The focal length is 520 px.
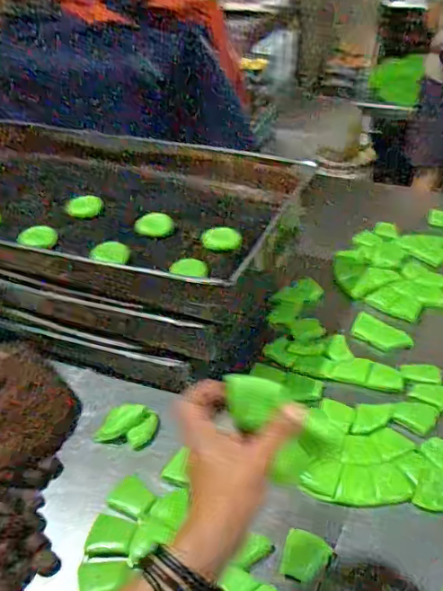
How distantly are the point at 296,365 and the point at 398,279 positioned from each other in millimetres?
284

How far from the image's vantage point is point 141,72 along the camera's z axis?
2.296m

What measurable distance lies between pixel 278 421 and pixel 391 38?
2456 mm

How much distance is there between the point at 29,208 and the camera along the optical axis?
96.2cm

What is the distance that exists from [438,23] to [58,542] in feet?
6.336

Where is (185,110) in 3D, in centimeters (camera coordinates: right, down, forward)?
(-15.9, -83.0, 243.4)

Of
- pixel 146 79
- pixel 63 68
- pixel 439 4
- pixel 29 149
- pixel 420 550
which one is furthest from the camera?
pixel 146 79

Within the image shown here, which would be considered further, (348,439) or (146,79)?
(146,79)

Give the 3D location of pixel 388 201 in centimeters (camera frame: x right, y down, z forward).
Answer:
(77.1, -42.7, 238.4)

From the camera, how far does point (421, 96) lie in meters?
2.059

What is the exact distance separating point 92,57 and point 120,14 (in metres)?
0.300

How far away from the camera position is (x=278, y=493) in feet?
1.942

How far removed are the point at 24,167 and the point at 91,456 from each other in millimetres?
555

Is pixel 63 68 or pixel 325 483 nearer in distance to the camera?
pixel 325 483

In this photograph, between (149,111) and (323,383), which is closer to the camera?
(323,383)

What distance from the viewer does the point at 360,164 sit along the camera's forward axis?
7.883 ft

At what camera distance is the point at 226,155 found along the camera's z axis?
890 millimetres

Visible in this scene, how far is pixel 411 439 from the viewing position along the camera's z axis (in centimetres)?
64.5

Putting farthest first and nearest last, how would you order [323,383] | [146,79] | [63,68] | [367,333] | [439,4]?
[146,79] > [63,68] > [439,4] > [367,333] > [323,383]

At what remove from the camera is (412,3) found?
89.62 inches

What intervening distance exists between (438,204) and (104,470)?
2.060 meters

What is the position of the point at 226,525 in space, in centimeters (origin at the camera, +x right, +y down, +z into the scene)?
(0.4, 15.6, 33.6)

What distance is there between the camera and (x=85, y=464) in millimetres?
656
